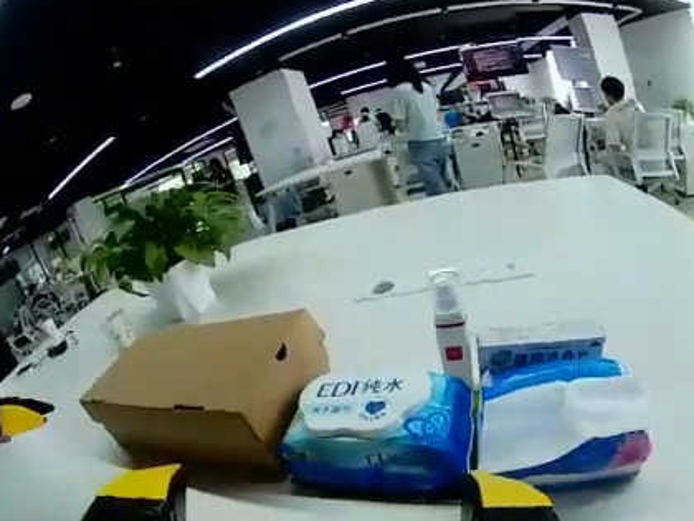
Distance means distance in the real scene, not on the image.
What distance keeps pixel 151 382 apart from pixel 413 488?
0.923 feet

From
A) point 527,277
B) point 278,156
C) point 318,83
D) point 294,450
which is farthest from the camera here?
point 318,83

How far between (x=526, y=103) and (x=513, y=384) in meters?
3.59

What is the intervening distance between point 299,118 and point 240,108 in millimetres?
1028

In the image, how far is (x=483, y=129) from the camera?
2.91 meters

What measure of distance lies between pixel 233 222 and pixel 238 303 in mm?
179

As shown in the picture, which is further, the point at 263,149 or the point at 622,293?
the point at 263,149

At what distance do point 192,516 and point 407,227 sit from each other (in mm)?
749

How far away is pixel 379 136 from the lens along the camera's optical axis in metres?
5.46

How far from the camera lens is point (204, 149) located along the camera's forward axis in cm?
555.8

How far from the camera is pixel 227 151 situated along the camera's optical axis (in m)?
5.63

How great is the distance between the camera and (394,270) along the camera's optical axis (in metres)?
0.62

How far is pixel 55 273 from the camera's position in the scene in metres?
4.25

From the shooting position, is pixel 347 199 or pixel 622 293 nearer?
pixel 622 293

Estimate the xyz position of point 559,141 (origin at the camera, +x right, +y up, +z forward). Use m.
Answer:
(1.477, 0.884, 2.021)

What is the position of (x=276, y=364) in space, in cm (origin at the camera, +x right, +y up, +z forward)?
(-6.1, -9.1, 29.1)

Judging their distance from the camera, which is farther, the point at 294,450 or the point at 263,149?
the point at 263,149

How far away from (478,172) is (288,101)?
3396 millimetres

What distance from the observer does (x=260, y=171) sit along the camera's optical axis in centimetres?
546.4

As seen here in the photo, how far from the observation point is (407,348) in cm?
40.0

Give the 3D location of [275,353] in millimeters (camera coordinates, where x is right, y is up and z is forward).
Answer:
(-64, -82, 298)

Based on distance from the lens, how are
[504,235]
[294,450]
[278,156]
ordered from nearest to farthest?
[294,450] < [504,235] < [278,156]

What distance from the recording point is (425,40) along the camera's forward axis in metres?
5.24
